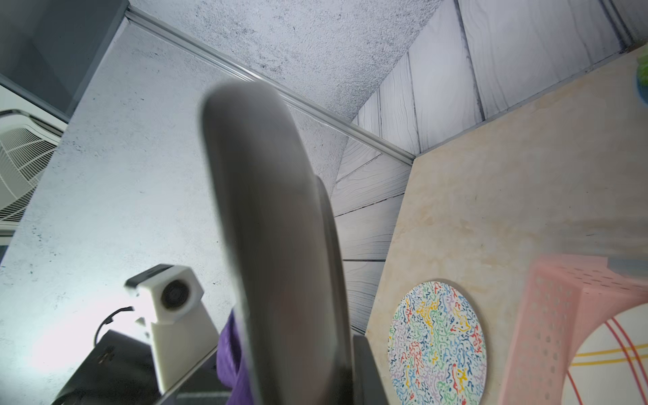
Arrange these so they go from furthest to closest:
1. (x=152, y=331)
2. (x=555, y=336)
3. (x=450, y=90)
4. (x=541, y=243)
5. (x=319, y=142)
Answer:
(x=319, y=142)
(x=450, y=90)
(x=541, y=243)
(x=555, y=336)
(x=152, y=331)

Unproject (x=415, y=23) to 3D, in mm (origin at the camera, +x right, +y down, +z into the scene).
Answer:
(173, -327, 415)

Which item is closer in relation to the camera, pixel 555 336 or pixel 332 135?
pixel 555 336

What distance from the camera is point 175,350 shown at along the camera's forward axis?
17.1cm

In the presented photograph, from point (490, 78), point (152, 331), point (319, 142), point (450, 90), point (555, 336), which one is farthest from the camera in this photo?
point (319, 142)

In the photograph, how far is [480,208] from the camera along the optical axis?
0.464 metres

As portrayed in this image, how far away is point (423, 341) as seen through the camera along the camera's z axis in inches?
19.07

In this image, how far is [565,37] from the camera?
354 mm

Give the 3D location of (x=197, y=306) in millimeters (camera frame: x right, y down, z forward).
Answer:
(-101, 70, 185)

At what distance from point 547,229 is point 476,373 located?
23.7 centimetres

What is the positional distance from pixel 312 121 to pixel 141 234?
0.557 metres

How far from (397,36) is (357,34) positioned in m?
0.081

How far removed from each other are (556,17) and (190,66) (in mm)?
771

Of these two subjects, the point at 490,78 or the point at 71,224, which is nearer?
the point at 490,78

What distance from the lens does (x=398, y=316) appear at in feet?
1.888

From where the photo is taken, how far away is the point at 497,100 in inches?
19.31

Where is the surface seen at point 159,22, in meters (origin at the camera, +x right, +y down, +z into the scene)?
(-0.419, -0.465, 0.587)

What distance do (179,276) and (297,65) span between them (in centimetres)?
58.5

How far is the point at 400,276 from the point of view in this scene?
62.4 cm

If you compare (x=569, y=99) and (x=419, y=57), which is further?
(x=419, y=57)

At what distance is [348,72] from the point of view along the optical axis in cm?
56.3

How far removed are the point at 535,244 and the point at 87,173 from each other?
36.53 inches

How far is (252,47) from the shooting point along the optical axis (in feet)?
1.887
